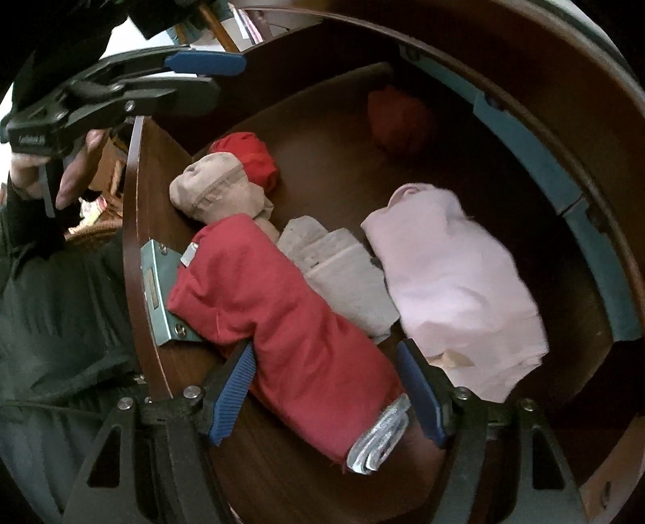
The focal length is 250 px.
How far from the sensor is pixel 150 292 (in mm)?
89

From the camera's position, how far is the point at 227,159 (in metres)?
0.133

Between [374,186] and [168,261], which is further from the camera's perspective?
[374,186]

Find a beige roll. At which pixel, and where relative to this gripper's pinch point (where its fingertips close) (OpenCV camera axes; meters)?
(217, 190), offset (-0.066, -0.089, 0.004)

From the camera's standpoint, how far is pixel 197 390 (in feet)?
0.234

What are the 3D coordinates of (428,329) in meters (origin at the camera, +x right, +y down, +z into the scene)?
(0.052, 0.026, 0.116)

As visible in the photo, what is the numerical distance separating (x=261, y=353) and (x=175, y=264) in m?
0.061

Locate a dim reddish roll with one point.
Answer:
(399, 121)

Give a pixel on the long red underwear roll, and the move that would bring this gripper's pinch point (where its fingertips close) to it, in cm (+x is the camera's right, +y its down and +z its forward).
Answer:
[290,335], offset (-1.5, -1.3, -3.1)

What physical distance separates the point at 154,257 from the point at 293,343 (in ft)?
0.242

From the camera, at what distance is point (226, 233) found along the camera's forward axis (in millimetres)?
102

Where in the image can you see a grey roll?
[343,277]

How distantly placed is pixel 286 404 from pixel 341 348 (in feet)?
0.115

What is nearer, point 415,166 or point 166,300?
point 166,300

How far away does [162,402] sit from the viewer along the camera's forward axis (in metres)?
0.063

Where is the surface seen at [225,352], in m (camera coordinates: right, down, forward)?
(-0.047, 0.035, 0.107)

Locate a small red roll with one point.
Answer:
(250, 156)

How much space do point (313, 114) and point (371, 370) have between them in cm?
20.7

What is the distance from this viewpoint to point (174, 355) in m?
0.089

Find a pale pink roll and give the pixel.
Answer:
[455, 282]

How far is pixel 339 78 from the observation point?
196 millimetres

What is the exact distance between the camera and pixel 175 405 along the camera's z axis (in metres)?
0.063

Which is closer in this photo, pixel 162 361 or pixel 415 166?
pixel 162 361
